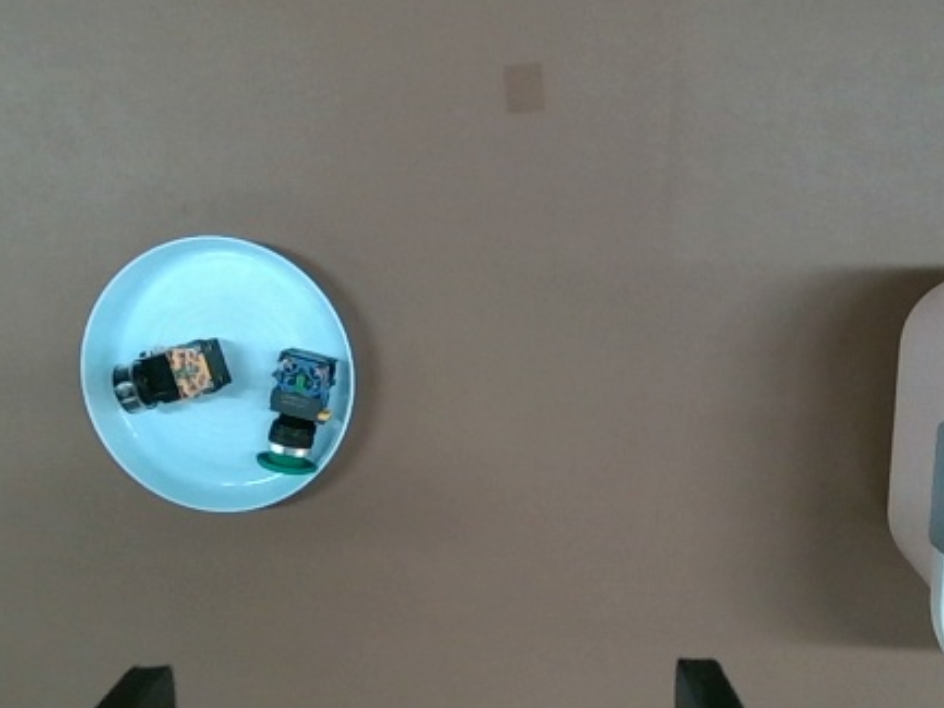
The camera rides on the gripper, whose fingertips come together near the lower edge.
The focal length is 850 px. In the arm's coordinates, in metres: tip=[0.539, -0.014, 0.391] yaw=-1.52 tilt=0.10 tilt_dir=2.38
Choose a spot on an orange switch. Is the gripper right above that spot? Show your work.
Orange switch: at (175, 375)
Going straight down, the gripper lands at: (514, 358)
Error right in the picture ≈ -0.218 m
Error up in the picture ≈ -0.006 m
Picture right, in the arm's axes = (cos(yaw), sin(yaw)) = (cos(-1.52), sin(-1.52)) = (0.051, -0.999)
Picture up, in the arm's axes = (-sin(yaw), cos(yaw)) = (0.999, 0.051)
Move = error right × picture right + error up × picture up = -0.218 × (0.051, -0.999) + (-0.006) × (0.999, 0.051) = (-0.017, 0.217) m
Target = tip + move = (0.539, -0.014) + (-0.017, 0.217) = (0.522, 0.203) m
Length of the move = √((-0.017)² + 0.217²) = 0.218 m
Lined up (within 0.02 m)? 0.218 ≥ 0.02, so no
